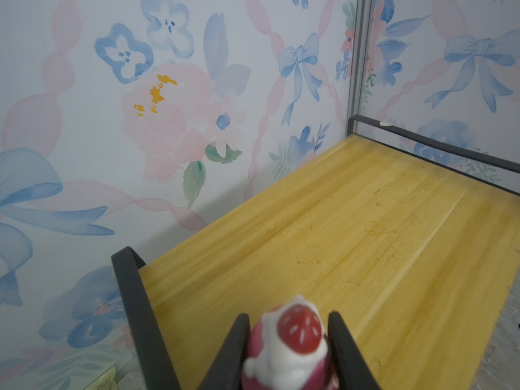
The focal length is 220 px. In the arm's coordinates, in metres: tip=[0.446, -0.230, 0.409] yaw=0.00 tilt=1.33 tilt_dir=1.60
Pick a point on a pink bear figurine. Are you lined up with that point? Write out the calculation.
Pink bear figurine: at (296, 337)
Going straight down, the gripper lands at: (284, 326)
Offset right in the picture ≈ 0.006 m
Offset up in the picture ≈ -0.014 m
Picture right, in the arm's axes = (cos(yaw), sin(yaw)) = (cos(0.00), sin(0.00)) = (1.000, 0.000)
Picture up, in the arm's axes = (-sin(yaw), cos(yaw)) = (0.000, 1.000)
Move = offset right × picture right + offset up × picture up = 0.006 × (1.000, 0.000) + (-0.014) × (0.000, 1.000) = (0.006, -0.014) m
New position = tip + move = (0.446, -0.230) + (0.006, -0.014) = (0.452, -0.244) m
Distance to move = √(0.006² + (-0.014)²) = 0.015 m
Lined up (within 0.02 m)? 0.015 < 0.02, so yes
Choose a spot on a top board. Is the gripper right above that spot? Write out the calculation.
Top board: at (368, 236)
Going straight down, the gripper lands at: (284, 326)
Offset right in the picture ≈ 0.064 m
Offset up in the picture ≈ 0.080 m
Picture right, in the arm's axes = (cos(yaw), sin(yaw)) = (cos(0.00), sin(0.00)) = (1.000, 0.000)
Picture up, in the arm's axes = (-sin(yaw), cos(yaw)) = (0.000, 1.000)
Move = offset right × picture right + offset up × picture up = 0.064 × (1.000, 0.000) + 0.080 × (0.000, 1.000) = (0.064, 0.080) m
New position = tip + move = (0.446, -0.230) + (0.064, 0.080) = (0.510, -0.150) m
Distance to move = √(0.064² + 0.080²) = 0.102 m
Lined up (within 0.02 m)? 0.102 ≥ 0.02, so no
